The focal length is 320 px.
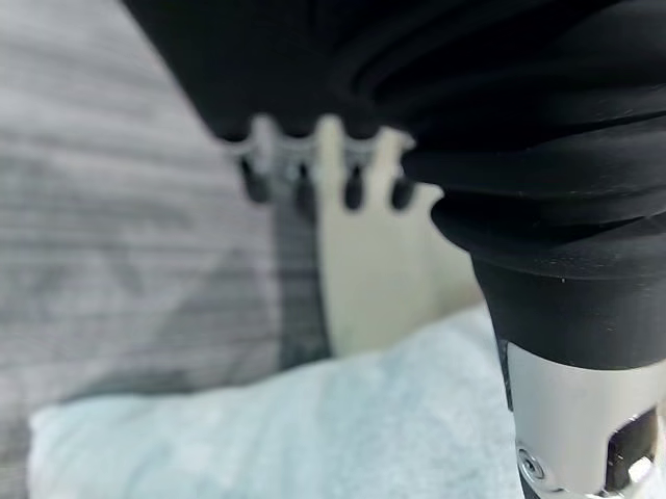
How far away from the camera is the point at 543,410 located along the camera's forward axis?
0.291 feet

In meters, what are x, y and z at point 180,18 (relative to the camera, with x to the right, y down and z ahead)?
(-0.029, -0.045, 0.059)

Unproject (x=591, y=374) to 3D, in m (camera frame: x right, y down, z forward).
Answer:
(0.060, 0.026, 0.078)

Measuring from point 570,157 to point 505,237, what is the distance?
0.70 inches

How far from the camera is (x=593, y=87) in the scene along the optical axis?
0.154 feet

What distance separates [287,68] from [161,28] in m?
0.02

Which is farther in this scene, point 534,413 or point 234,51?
point 534,413

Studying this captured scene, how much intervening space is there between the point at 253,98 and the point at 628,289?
0.09 meters

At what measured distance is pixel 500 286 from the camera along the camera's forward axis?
79 millimetres

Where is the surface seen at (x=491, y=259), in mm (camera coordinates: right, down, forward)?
(32, -2, 69)

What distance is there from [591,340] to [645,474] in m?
0.06

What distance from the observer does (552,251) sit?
6.0cm

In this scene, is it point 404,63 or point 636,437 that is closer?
point 404,63

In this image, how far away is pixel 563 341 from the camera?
7.7cm

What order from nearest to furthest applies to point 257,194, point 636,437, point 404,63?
point 404,63 → point 636,437 → point 257,194

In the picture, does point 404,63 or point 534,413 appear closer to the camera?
point 404,63

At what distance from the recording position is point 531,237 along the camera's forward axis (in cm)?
6.2

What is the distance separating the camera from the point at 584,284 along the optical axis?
0.07 m

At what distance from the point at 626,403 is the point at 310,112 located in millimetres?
111

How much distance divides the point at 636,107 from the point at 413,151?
36 mm

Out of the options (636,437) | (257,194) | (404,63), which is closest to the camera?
(404,63)

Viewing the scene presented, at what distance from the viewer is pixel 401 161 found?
0.07 meters

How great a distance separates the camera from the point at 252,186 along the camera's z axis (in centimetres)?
12.4
